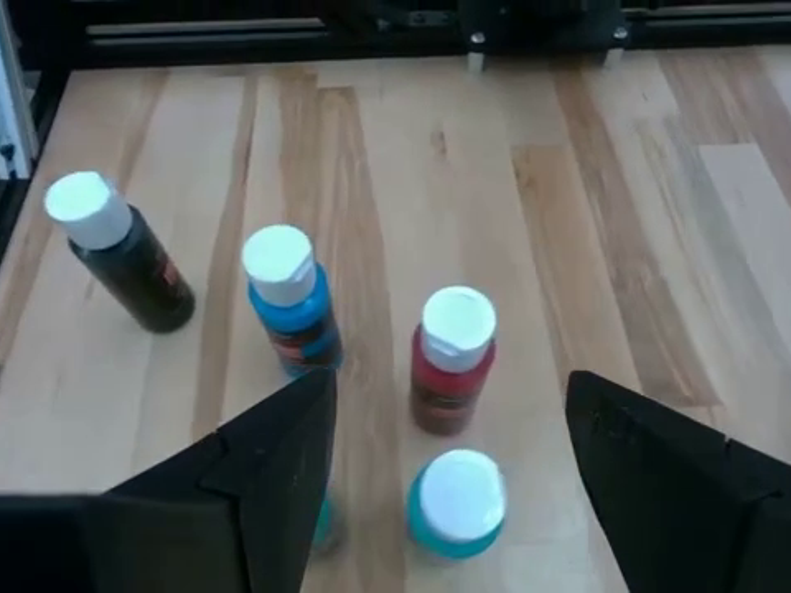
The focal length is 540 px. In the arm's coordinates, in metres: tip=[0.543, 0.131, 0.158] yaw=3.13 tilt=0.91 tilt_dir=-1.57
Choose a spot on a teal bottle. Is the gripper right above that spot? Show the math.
Teal bottle: pixel (457, 498)
Going straight down, the gripper lands at: (440, 472)
Offset right in the image ≈ 0.005 m
Offset up in the image ≈ -0.007 m
Image right, in the arm's axes = (cos(yaw), sin(yaw)) = (cos(3.13), sin(3.13)) = (-1.000, 0.012)
Image up, in the arm's axes = (-sin(yaw), cos(yaw)) = (-0.012, -1.000)
Move = offset right × image right + offset up × image up = 0.005 × (-1.000, 0.012) + (-0.007) × (-0.012, -1.000) = (-0.005, 0.007) m
Goal = tip + move = (0.543, 0.131) + (-0.005, 0.007) = (0.538, 0.138) m
Distance to move = √((-0.005)² + 0.007²) = 0.009 m
Lined up (within 0.02 m)? 0.009 < 0.02, so yes
